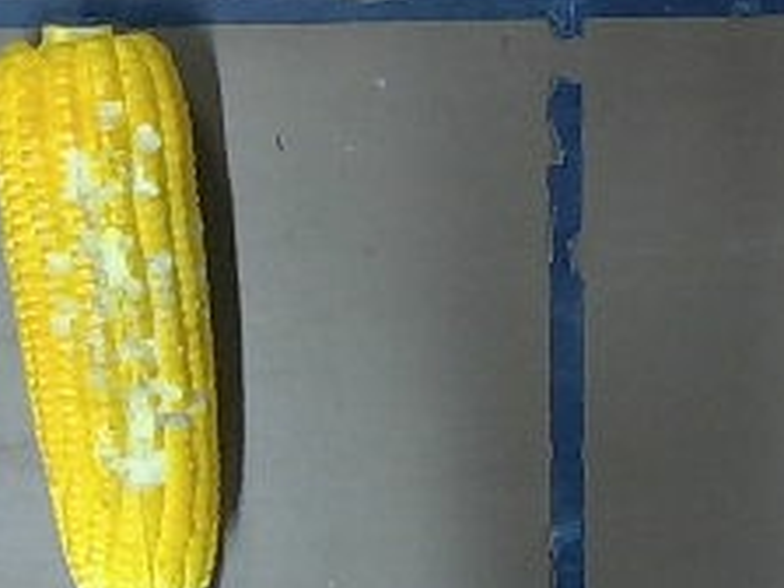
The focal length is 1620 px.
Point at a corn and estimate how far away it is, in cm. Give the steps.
Location: (89, 127)
Endpoints: (25, 371), (213, 350)
Size in pixels = sqrt((213 - 25)**2 + (371 - 350)**2) = 189 px
Real size ~ 4.8 cm
Distance from the camera = focal length * real size / size in pixels = 1620 * 4.8 / 189 = 41.1 cm
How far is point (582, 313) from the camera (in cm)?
46.6
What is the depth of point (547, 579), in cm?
47.7
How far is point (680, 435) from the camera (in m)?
0.47
